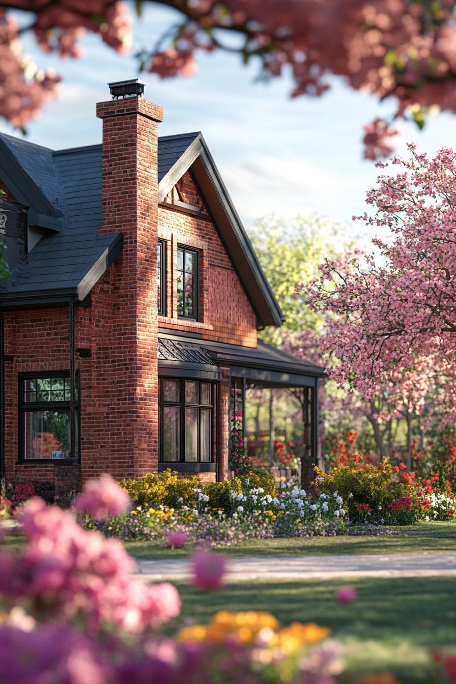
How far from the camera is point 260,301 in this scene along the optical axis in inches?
994

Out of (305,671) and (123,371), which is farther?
(123,371)

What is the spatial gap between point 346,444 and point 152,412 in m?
16.3

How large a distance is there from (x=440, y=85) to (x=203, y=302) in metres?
16.3

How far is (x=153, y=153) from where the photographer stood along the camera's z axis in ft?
66.0

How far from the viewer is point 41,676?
450 cm

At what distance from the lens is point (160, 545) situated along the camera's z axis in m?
13.9

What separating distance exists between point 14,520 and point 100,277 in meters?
4.90

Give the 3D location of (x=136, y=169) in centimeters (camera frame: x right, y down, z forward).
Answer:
(-181, -339, 1961)

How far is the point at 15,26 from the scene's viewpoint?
7113mm

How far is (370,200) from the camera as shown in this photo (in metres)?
21.4

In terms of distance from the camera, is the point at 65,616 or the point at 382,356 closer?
the point at 65,616

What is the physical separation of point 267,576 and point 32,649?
559 centimetres

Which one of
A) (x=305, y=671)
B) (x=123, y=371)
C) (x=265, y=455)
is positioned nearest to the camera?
(x=305, y=671)

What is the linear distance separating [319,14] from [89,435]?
580 inches

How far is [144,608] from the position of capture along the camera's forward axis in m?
5.90

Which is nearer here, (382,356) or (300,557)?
(300,557)

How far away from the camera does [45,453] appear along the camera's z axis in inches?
784

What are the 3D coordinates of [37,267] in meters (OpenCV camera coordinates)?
(-3.75, -1.47, 19.58)

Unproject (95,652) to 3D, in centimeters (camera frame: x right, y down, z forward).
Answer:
(-70, 165, 530)

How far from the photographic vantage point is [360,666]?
5.86m

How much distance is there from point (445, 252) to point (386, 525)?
562 cm

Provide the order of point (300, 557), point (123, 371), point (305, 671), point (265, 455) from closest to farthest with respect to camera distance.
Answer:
point (305, 671), point (300, 557), point (123, 371), point (265, 455)
